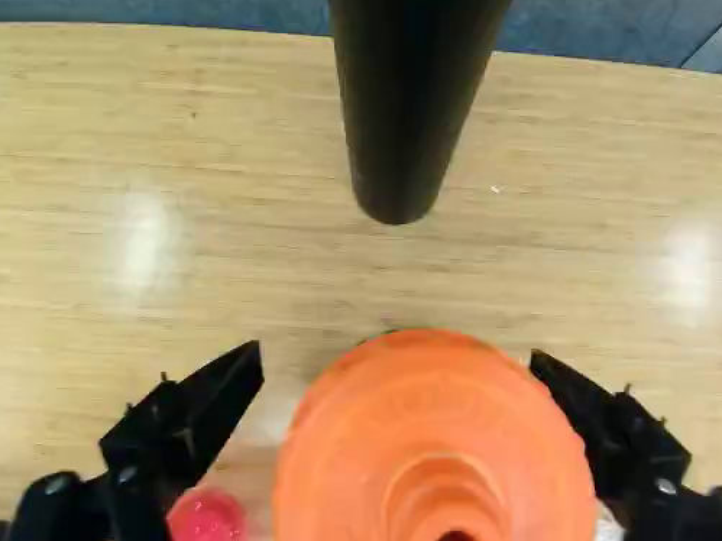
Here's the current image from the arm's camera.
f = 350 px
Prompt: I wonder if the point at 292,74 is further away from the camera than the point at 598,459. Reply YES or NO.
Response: YES.

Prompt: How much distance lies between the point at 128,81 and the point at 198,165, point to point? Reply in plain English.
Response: The point at 198,165 lies at a distance from the point at 128,81 of about 115 millimetres.

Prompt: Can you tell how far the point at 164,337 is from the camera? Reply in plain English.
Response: The photo places the point at 164,337 at a depth of 281 millimetres.

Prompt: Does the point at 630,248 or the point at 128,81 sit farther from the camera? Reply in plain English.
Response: Given the point at 630,248 and the point at 128,81, the farther one from the lens is the point at 128,81.

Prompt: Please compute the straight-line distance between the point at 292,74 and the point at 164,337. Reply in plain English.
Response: The estimated distance from the point at 164,337 to the point at 292,74 is 256 millimetres.

